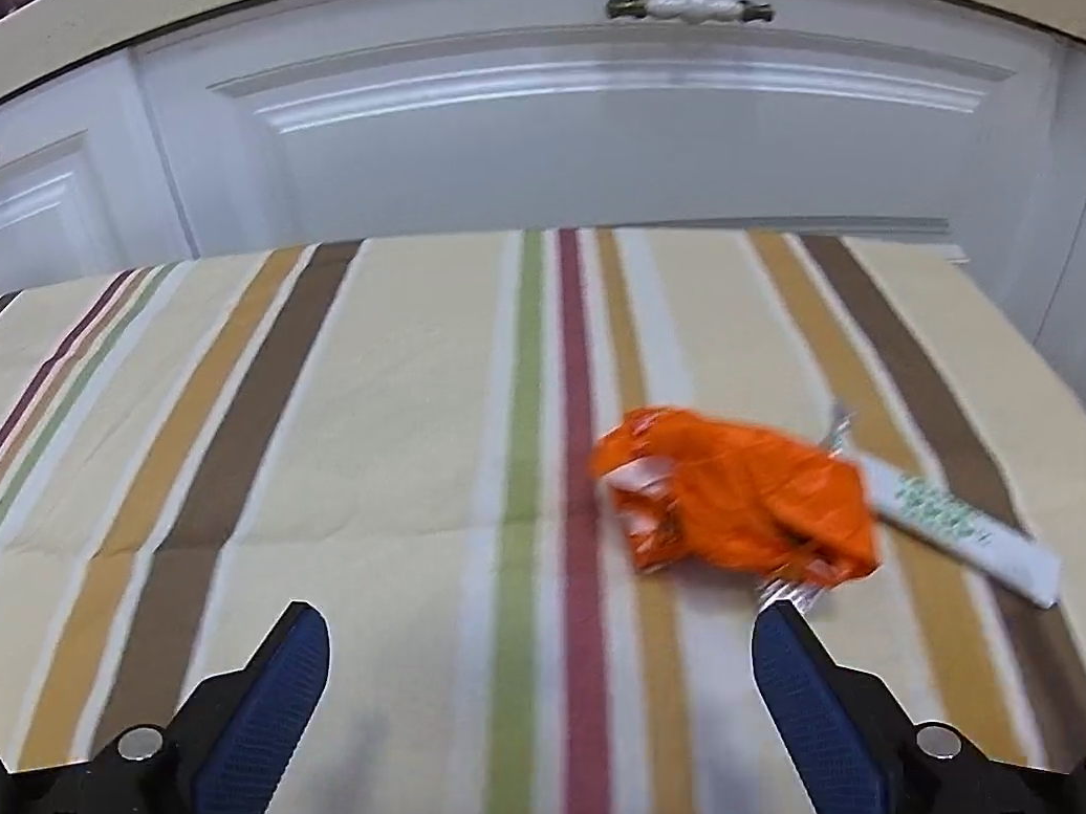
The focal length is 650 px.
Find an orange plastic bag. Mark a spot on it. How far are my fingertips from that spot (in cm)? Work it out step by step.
Where the fingertips would meet: pixel (542, 614), depth ≈ 13.1 cm
Orange plastic bag: pixel (747, 498), depth ≈ 15.2 cm
Forward = object depth - fingertip depth = 15.2 - 13.1 = 2.1 cm
Right of the fingertips ≈ 5.0 cm
Down from the fingertips ≈ -2.2 cm
Straight-line distance = sqrt(forward^2 + right^2 + down^2) = sqrt(2.1^2 + 5.0^2 + (-2.2)^2) = 5.9 cm
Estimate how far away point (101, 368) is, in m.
0.29
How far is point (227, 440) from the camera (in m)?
0.24
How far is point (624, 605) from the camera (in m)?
0.18
